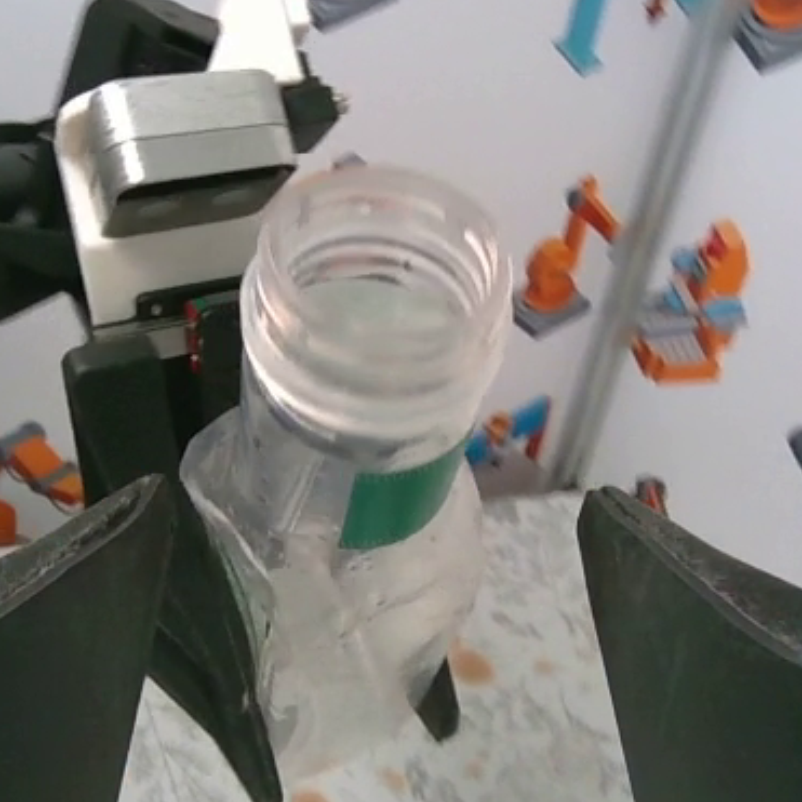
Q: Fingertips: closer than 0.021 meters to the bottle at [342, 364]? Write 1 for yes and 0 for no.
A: 0
